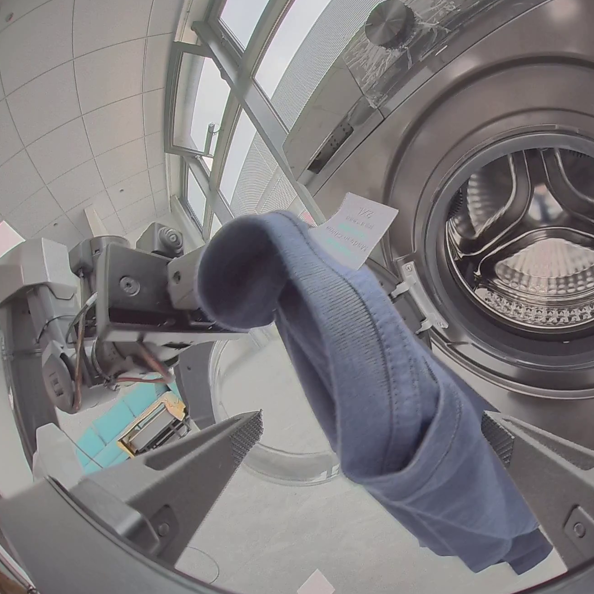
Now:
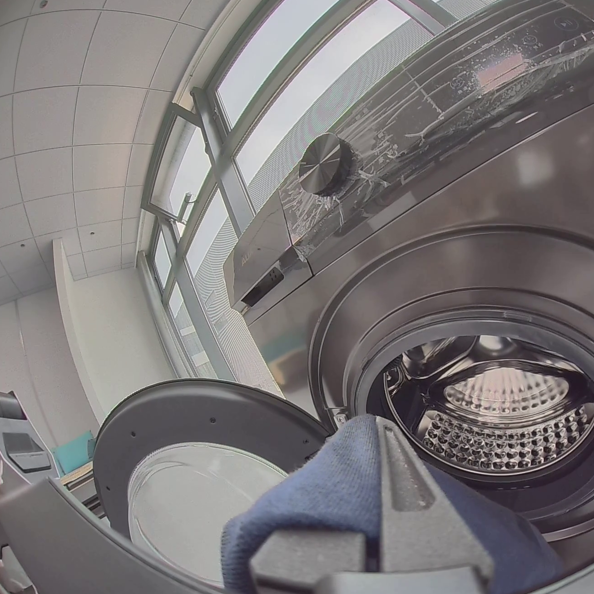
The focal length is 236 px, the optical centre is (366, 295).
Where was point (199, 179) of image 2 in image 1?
[219, 107]
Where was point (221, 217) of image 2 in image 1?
[248, 138]
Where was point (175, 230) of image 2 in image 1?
[203, 165]
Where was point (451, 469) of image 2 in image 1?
[508, 322]
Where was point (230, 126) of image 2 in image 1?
[243, 47]
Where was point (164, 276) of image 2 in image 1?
[200, 212]
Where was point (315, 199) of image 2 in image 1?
[383, 51]
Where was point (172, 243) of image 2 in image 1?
[203, 178]
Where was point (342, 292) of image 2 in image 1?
[412, 129]
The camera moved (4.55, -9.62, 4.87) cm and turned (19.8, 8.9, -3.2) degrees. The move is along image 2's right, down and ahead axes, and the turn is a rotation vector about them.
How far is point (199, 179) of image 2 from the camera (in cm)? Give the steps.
In image 1: (219, 107)
Lens distortion: too large to triangulate
Depth by eye ≈ 165.5 cm
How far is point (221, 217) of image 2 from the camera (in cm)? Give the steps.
In image 1: (248, 138)
Lens distortion: too large to triangulate
Depth by eye ≈ 164.1 cm
